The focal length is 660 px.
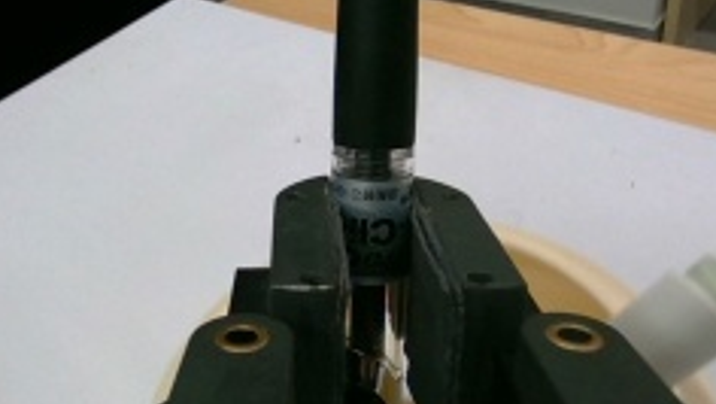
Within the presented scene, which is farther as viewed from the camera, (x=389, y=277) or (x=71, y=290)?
(x=71, y=290)

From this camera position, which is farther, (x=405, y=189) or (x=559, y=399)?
(x=405, y=189)

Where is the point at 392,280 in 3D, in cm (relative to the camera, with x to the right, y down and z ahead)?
(0.5, 1.1, 9.6)

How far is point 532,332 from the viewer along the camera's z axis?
0.07m

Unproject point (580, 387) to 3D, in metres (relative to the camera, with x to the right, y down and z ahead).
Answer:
(0.021, 0.017, 0.064)

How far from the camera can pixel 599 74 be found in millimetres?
380

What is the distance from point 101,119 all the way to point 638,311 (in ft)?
1.16

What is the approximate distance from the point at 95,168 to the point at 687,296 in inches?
12.64

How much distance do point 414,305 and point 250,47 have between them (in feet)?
1.18

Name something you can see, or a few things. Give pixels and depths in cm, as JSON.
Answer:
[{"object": "white capped marker", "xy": [696, 299], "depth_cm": 9.2}, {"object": "pen", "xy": [374, 22], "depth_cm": 9.1}]

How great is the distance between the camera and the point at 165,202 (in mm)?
321

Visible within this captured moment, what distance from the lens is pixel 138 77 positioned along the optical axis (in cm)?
41.7

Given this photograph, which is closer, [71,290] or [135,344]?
[135,344]

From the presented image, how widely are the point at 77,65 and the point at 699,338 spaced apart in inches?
17.37

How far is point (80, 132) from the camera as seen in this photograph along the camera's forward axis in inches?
14.99

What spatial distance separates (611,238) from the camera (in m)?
0.26

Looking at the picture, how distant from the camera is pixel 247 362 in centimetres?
6.5

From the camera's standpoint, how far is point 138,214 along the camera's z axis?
1.037 ft
